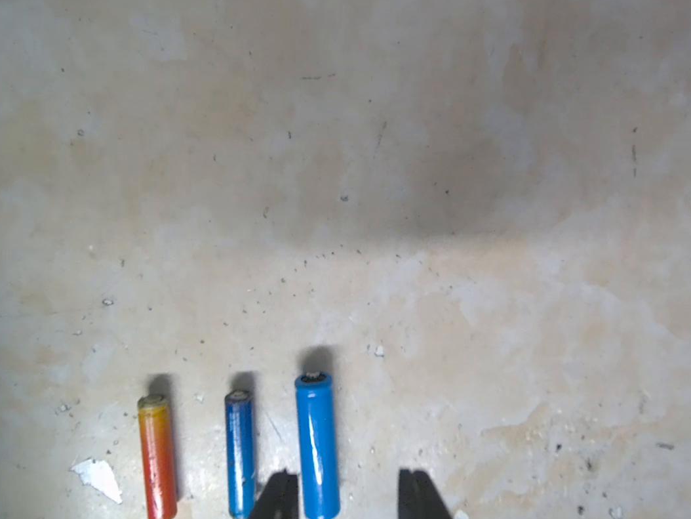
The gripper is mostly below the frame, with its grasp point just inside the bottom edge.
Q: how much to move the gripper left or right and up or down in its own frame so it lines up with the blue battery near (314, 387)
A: To line the gripper up with the blue battery near (314, 387) in its own frame, it should move 0.6 centimeters to the left and 2.3 centimeters down.
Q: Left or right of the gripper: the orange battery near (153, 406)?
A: In this image, the orange battery near (153, 406) sits on the gripper's left.
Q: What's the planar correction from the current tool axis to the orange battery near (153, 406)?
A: The in-plane displacement from the gripper axis to the orange battery near (153, 406) amounts to 6.3 centimeters to the left and 2.8 centimeters down.
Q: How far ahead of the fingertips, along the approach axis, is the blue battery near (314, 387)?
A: The forward offset of the blue battery near (314, 387) from the gripper's fingertips along the gripper's pointing direction is 5.7 centimeters.
